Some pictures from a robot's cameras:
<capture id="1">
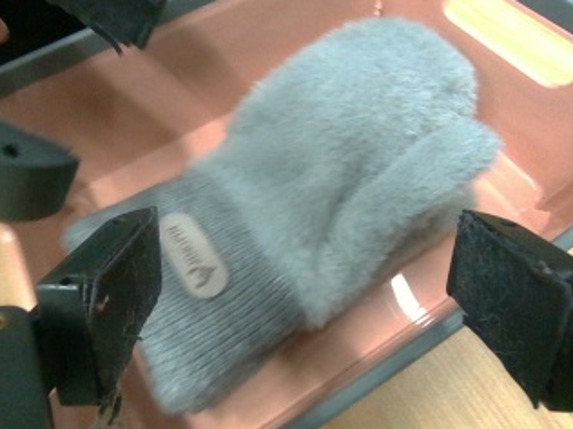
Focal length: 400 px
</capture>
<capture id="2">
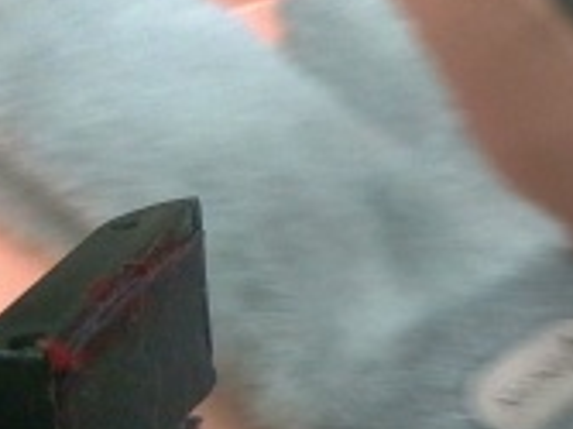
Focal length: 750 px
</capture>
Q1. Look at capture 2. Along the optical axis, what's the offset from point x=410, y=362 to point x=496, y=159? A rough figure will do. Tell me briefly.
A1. Close to 8 cm.

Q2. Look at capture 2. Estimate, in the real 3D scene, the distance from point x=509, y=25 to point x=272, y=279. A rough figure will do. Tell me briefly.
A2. approx 11 cm

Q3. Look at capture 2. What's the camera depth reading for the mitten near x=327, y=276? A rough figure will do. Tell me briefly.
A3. The mitten near x=327, y=276 sits about 16 cm away.

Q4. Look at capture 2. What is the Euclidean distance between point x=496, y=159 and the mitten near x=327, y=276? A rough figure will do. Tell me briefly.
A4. Roughly 10 cm.

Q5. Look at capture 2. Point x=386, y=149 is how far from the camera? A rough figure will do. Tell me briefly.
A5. About 18 cm from the camera.

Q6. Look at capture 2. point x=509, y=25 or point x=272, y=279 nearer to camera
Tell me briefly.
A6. It looks like point x=272, y=279 is nearer.

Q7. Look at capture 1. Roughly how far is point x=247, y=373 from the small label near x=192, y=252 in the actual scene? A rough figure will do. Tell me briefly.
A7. Looks like 5 cm.

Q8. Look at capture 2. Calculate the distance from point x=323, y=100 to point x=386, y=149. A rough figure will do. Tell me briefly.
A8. The distance is about 2 cm.

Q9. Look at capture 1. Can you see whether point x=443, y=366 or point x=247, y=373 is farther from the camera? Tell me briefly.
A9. Point x=443, y=366 sits farther back.

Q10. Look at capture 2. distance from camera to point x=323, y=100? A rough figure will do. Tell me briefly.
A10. It's about 19 cm away.

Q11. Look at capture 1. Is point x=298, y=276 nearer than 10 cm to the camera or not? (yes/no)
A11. No

